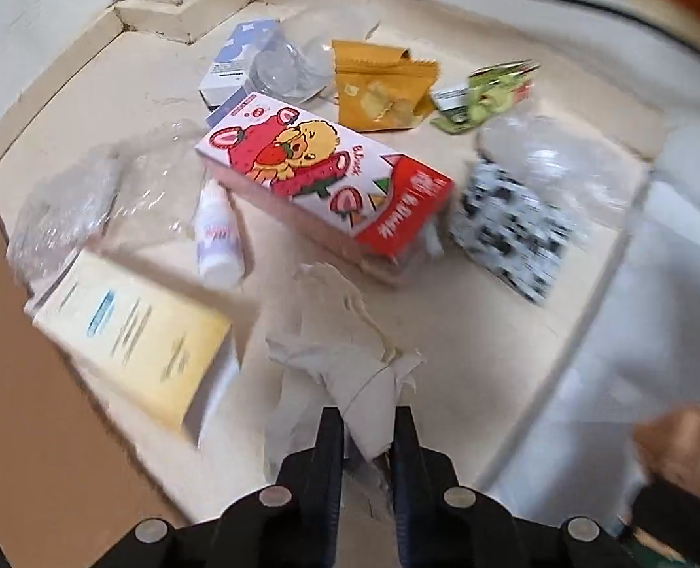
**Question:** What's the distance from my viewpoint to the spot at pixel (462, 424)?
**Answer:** 17.1 cm

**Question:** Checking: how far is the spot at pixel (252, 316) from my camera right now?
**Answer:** 20.2 cm

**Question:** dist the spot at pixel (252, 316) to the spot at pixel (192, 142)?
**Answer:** 14.1 cm

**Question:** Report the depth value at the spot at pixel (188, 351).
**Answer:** 16.0 cm

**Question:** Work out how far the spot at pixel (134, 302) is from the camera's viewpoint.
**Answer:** 17.1 cm

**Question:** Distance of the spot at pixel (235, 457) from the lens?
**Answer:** 17.6 cm

